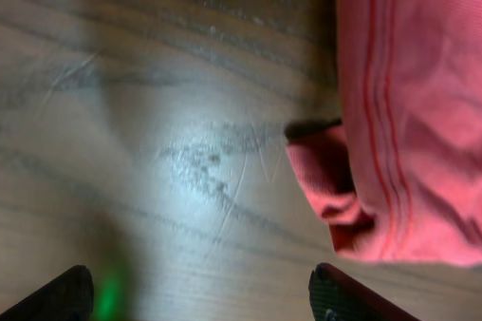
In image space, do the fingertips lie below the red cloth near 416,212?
yes
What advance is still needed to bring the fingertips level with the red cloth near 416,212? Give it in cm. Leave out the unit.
1.3
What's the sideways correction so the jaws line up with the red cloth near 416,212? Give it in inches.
right: 2.8
